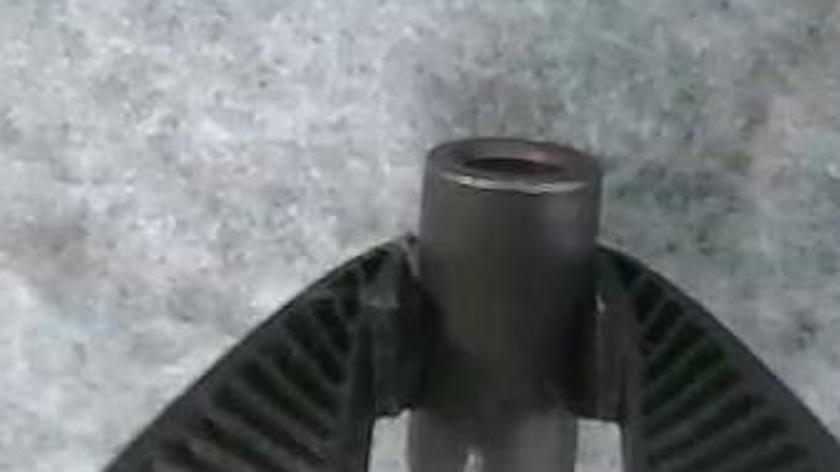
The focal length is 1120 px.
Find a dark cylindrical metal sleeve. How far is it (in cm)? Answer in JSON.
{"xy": [508, 244], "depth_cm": 11.2}
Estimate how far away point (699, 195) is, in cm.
13.1
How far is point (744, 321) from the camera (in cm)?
13.4
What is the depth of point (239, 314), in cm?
13.5
